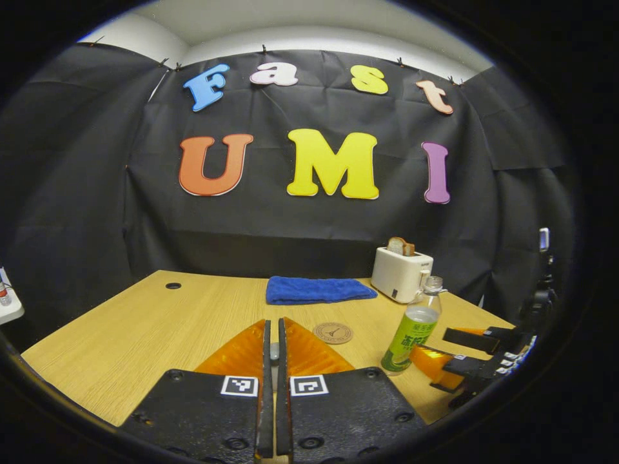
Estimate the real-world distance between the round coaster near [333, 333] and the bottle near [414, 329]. 0.222 m
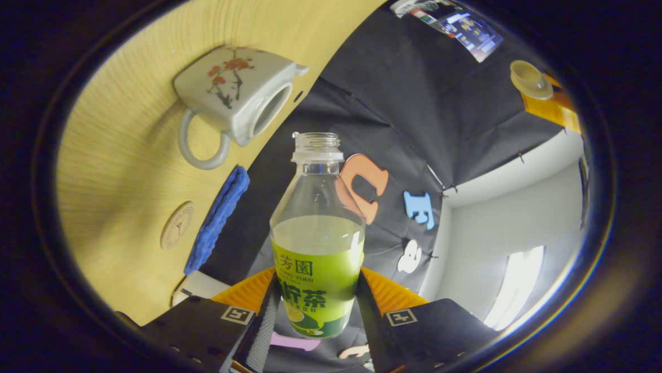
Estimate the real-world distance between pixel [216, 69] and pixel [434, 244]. 1.592 m
